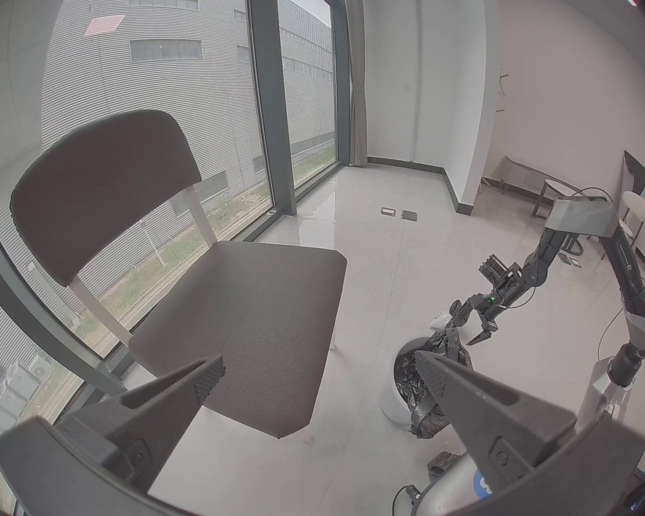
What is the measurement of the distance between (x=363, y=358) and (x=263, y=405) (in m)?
0.56

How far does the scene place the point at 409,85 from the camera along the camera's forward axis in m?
1.93

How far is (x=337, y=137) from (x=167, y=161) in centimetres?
250.0

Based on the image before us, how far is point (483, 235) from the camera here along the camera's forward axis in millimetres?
1312

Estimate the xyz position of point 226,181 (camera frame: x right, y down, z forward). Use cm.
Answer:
(-54.0, -43.6, 104.8)

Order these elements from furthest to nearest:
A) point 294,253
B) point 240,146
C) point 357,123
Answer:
point 357,123
point 240,146
point 294,253

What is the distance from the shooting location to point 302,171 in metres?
1.80

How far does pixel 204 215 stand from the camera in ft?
1.65

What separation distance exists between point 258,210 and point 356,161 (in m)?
1.69

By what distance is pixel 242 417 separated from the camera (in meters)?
0.22

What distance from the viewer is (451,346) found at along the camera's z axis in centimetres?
45.9

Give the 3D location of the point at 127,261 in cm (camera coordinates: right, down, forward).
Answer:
(-78.1, 1.6, 61.9)

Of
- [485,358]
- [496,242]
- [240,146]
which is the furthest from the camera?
[496,242]

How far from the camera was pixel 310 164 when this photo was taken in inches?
75.08

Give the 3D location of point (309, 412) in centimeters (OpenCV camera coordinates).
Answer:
(-1.5, 20.2, 23.0)

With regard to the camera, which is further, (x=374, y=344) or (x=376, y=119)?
(x=376, y=119)

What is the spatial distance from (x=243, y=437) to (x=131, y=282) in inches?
29.03

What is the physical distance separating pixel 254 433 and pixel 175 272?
78.8 centimetres

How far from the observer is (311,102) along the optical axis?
64.10 inches

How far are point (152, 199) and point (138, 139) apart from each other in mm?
124

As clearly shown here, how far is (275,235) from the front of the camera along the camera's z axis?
52.57 inches

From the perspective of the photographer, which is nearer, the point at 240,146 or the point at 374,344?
the point at 374,344

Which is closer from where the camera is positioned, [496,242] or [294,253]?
[294,253]
